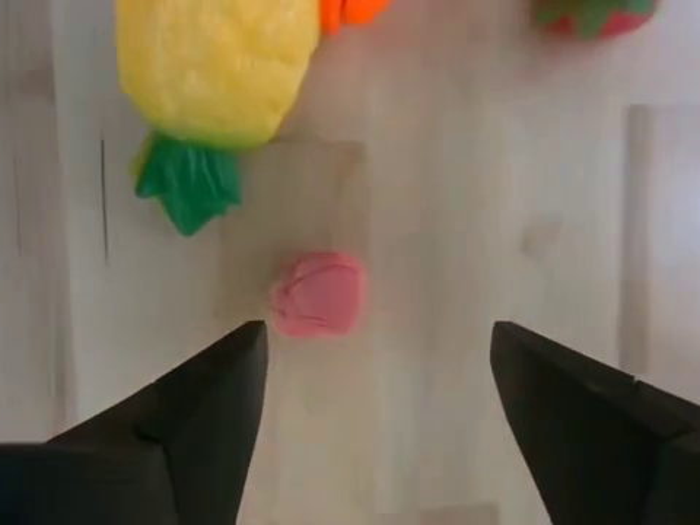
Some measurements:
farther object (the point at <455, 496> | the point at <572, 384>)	point at <455, 496>
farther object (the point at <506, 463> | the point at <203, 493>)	point at <506, 463>
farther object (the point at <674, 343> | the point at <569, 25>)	point at <674, 343>
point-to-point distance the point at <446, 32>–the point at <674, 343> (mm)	134
